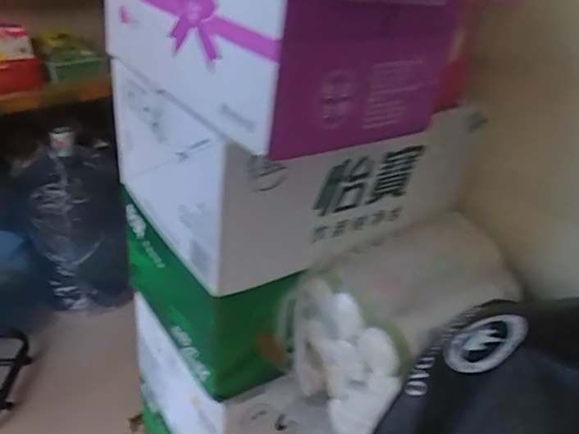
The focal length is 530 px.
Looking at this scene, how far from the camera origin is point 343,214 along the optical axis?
57.5 centimetres

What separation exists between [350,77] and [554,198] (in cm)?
33.9

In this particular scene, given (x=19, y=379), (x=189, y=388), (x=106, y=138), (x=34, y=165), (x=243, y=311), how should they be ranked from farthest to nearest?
1. (x=106, y=138)
2. (x=34, y=165)
3. (x=19, y=379)
4. (x=189, y=388)
5. (x=243, y=311)

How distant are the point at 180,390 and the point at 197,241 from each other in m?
0.283

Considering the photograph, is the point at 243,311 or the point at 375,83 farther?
the point at 243,311

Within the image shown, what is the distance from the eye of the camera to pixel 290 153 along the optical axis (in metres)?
0.430

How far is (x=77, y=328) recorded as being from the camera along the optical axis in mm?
1416

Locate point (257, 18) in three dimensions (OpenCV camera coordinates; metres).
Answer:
(-0.023, -0.144, 0.383)

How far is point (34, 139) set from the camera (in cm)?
181.1

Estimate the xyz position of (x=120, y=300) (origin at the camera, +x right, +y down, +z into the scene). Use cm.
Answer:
(-46.3, 23.1, 145.1)

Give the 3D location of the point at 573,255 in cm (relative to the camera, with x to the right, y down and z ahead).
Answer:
(32.2, 4.4, 59.8)

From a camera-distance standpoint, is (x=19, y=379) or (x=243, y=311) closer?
(x=243, y=311)

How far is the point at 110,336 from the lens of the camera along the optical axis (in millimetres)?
1424

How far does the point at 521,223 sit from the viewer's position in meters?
0.654

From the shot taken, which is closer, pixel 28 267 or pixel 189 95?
pixel 189 95

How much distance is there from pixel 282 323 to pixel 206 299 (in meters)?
0.093

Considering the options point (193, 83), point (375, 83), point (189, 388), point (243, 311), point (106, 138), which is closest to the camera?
point (375, 83)

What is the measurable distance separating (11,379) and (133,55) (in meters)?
1.000

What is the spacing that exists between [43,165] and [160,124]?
3.229ft

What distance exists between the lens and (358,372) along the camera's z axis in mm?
548

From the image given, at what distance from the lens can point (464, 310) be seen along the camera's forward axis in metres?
0.556

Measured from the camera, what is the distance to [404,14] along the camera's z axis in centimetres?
42.3

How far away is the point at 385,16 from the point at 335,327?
312 mm
